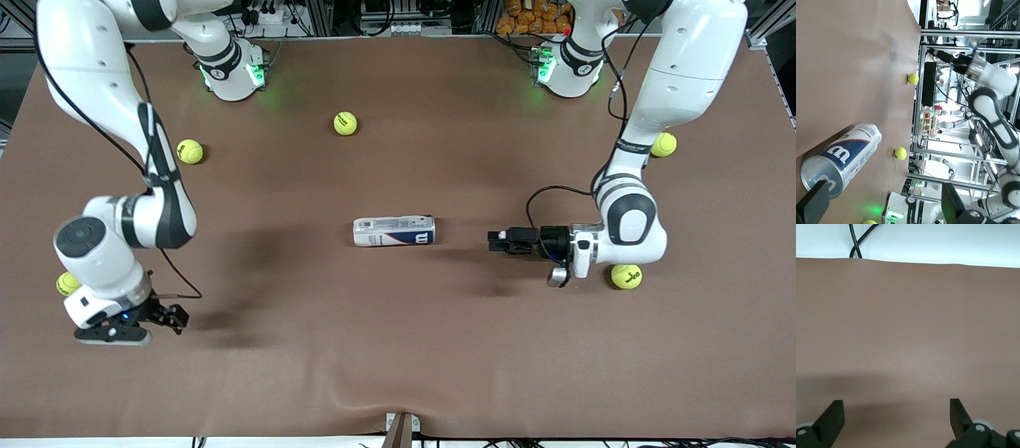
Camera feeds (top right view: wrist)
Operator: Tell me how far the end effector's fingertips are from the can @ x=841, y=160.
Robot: 17.4 centimeters.
